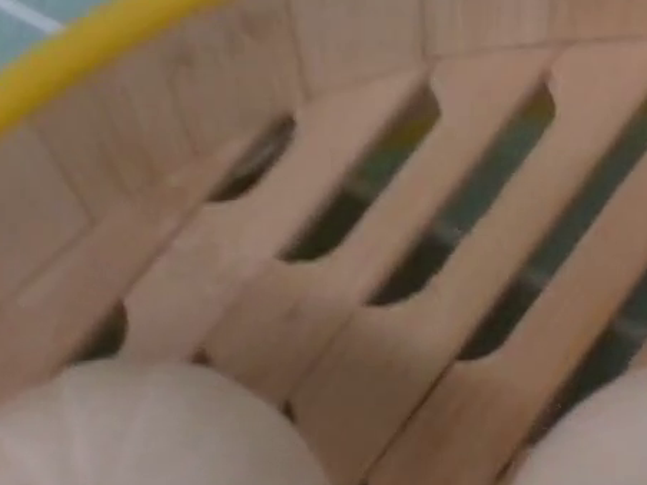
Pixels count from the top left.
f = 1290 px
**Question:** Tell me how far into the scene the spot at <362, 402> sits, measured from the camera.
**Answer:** Around 16.3 centimeters

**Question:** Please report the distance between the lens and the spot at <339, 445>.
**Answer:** Around 16.2 centimeters

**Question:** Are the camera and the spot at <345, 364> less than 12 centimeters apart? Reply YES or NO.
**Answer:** NO

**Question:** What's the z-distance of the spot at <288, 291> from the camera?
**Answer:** Around 17.0 centimeters

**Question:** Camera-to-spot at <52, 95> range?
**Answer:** Around 16.5 centimeters

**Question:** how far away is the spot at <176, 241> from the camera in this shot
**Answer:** Around 17.3 centimeters

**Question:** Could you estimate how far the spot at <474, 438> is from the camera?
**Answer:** Around 16.0 centimeters

